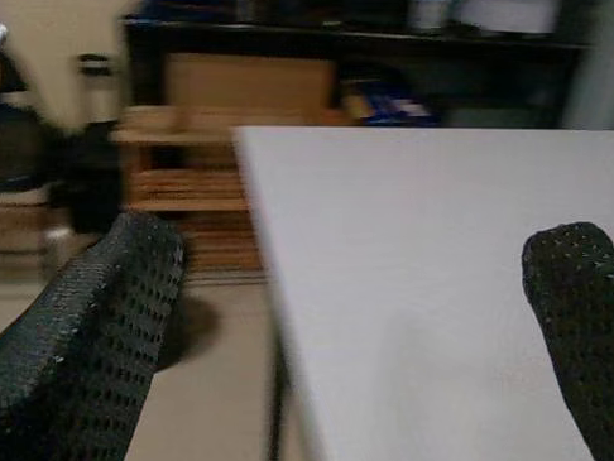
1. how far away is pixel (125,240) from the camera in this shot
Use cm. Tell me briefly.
Estimated at 8.3 cm.
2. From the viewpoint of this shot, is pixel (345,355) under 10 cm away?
no
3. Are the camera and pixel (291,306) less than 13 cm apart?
no
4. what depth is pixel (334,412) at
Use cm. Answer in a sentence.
It's about 25.1 cm away.
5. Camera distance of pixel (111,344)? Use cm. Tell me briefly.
7.3 cm, roughly.
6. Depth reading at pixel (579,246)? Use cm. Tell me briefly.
8.8 cm, roughly.
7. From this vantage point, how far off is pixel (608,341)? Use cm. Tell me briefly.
Close to 7.6 cm.
